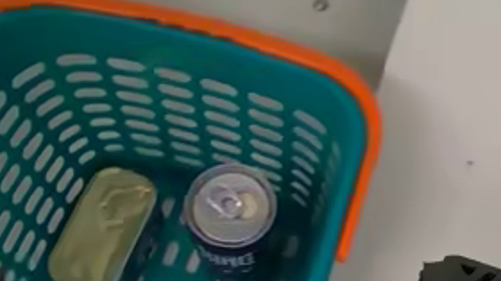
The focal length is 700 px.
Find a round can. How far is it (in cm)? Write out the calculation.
Position in the image: (229, 204)
Edges: (185, 221), (272, 221)
Apparent span = 272 − 185 = 87 px
Actual span ≈ 5.2 cm
Depth = focal length × actual span / apparent span = 700 × 5.2 / 87 = 41.8 cm
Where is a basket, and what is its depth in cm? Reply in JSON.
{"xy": [42, 90], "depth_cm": 49.3}
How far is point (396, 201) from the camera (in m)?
0.435
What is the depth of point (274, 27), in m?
0.652
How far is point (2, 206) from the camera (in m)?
0.494
